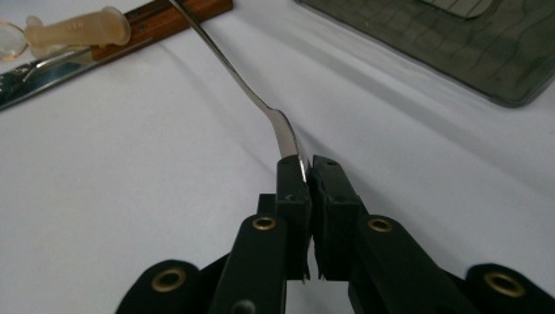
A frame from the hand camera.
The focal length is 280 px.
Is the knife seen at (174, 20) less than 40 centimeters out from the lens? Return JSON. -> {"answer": true}
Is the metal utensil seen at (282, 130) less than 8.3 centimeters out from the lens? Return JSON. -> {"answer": false}
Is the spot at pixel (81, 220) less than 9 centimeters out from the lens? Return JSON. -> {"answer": false}
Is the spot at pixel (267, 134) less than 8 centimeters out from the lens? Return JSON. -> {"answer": false}
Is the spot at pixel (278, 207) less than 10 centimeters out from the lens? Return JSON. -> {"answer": true}
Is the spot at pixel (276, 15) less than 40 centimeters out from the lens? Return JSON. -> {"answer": true}
